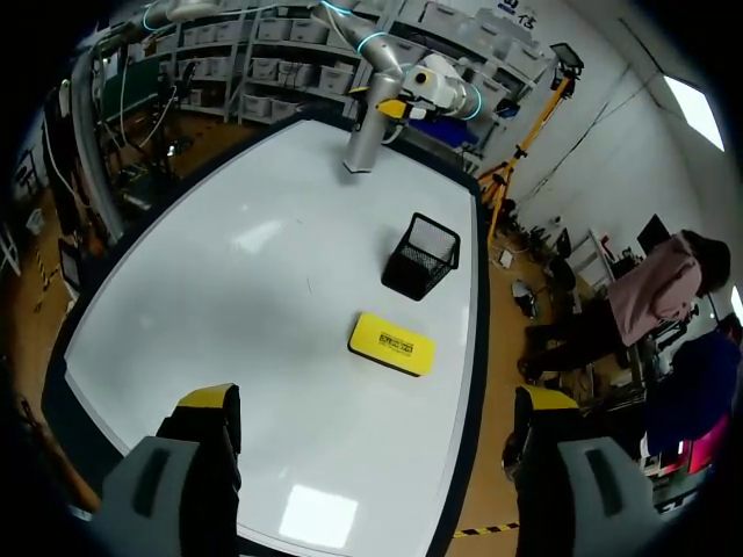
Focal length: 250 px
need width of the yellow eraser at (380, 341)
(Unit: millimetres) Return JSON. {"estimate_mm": 52}
